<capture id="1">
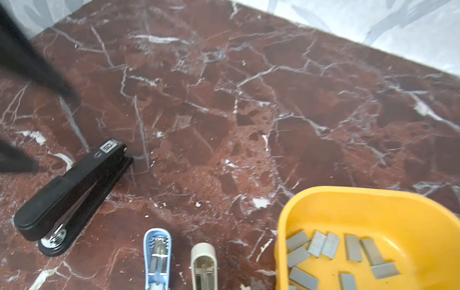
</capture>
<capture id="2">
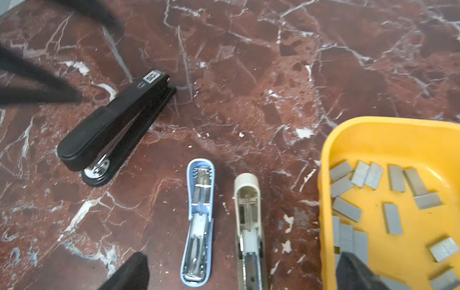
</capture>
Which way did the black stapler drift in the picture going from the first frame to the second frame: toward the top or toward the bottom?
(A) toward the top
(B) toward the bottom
(A)
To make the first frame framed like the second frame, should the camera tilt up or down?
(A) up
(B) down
(B)
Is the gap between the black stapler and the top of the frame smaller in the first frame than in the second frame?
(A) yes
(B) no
(B)
